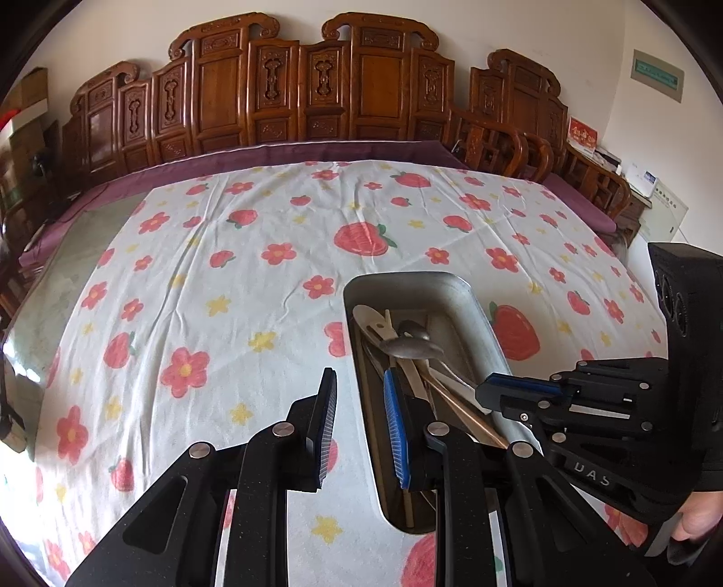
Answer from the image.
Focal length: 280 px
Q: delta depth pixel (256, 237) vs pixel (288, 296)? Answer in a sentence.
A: The gap is 2.6 inches.
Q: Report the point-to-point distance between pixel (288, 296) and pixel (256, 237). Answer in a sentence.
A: It comes to 5.0 inches.
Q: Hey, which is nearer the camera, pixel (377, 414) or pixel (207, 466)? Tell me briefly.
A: Going with pixel (207, 466).
